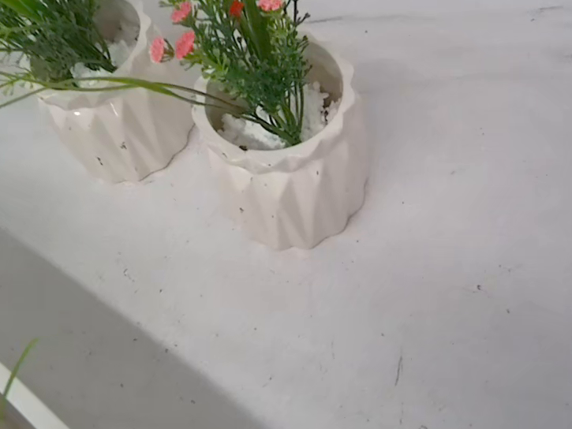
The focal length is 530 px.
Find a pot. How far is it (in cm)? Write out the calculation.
Position in the image: (293, 192)
Edges: (215, 175), (365, 123)
Apparent size = sqrt((365 - 215)^2 + (175 - 123)^2) = 159 px
Actual size ≈ 8.0 cm
Depth = focal length * actual size / apparent size = 530 * 8.0 / 159 = 26.7 cm
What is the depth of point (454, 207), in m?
0.305
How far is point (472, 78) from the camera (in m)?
0.350
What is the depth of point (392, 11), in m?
0.397
